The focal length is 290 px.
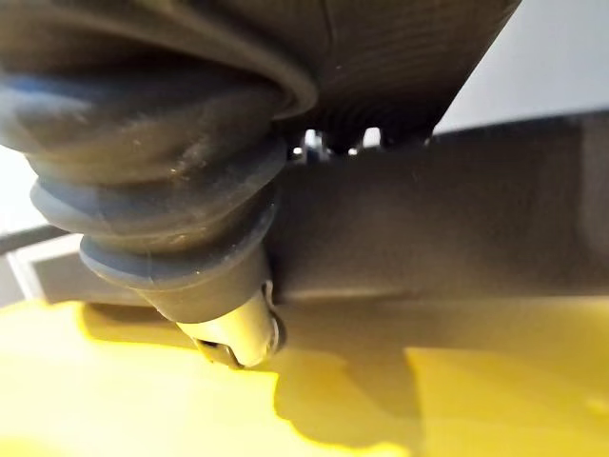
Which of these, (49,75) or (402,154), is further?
(402,154)

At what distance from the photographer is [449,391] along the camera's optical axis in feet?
0.338

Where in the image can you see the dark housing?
[428, 218]

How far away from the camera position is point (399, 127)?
0.085 metres

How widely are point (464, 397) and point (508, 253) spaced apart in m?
0.055

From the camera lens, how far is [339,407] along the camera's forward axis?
103mm

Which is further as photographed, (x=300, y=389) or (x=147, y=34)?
(x=300, y=389)

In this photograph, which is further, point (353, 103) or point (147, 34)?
point (353, 103)

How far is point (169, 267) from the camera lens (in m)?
0.057

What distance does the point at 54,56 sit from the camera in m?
0.037

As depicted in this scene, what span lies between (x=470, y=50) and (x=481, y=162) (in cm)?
3.2

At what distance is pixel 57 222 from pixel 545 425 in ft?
0.472

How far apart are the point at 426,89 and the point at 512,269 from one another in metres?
0.056

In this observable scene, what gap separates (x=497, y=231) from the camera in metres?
0.083

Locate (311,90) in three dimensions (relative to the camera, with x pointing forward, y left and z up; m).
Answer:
(0.063, -0.003, 0.033)

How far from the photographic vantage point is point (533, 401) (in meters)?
0.095

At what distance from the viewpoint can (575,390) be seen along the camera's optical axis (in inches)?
3.65

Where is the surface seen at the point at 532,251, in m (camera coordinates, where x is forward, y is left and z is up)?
(0.080, -0.066, -0.003)
